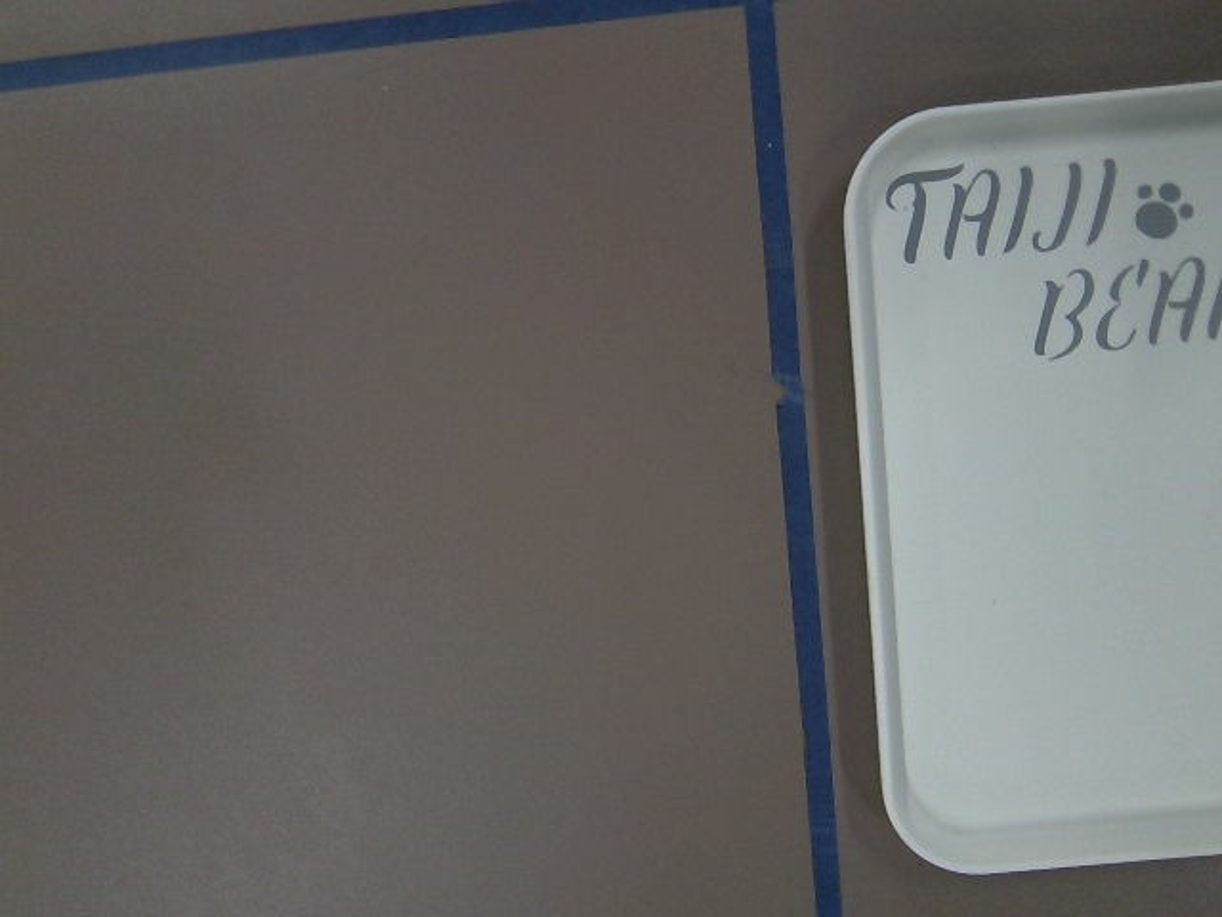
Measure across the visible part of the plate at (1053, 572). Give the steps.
True size ~ 26.7 cm
Edges: (1032, 100), (1032, 870)
Size in pixels = 870 - 100 = 770 px
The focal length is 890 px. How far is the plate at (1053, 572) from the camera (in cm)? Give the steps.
Distance from the camera = focal length * true size / size in pixels = 890 * 26.7 / 770 = 30.9 cm
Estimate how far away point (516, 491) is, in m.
0.320
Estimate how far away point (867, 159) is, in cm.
29.3
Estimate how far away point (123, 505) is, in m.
0.325
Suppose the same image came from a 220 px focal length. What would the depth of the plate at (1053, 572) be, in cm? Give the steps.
Distance from the camera = focal length * true size / size in pixels = 220 * 26.7 / 770 = 7.6 cm
